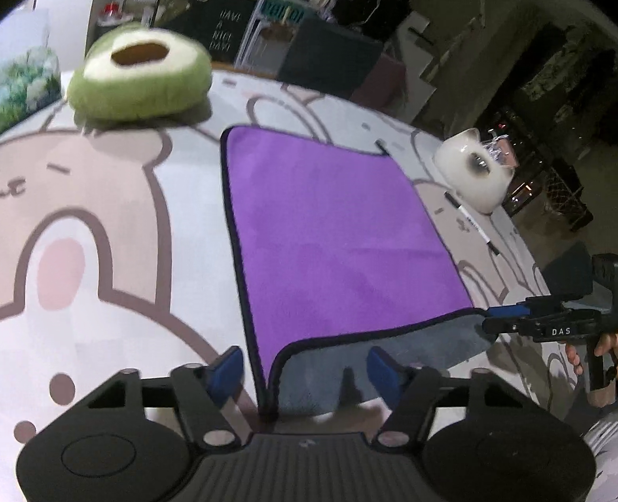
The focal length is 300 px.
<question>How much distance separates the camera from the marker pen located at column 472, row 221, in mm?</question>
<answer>I'd estimate 479 millimeters.</answer>
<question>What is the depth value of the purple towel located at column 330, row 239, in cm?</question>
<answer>It's 28.6 centimeters away.</answer>
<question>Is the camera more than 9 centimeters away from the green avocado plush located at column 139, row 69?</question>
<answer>yes</answer>
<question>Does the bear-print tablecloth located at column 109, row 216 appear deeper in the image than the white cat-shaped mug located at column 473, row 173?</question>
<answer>no</answer>
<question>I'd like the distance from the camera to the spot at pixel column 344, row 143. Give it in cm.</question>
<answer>It's about 43.6 centimeters away.</answer>
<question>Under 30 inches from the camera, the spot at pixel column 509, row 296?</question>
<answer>yes</answer>
